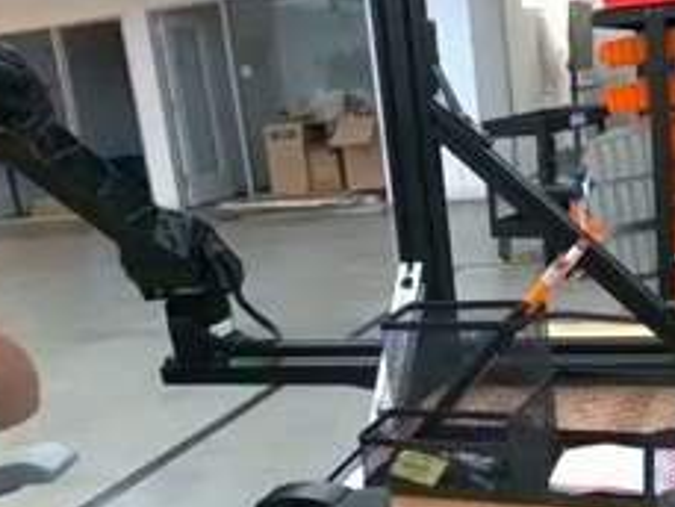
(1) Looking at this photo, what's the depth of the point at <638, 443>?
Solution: 0.58 m
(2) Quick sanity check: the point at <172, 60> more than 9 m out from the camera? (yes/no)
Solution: No
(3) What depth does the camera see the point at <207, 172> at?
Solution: 5.30 m
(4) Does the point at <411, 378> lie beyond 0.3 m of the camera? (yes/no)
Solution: Yes
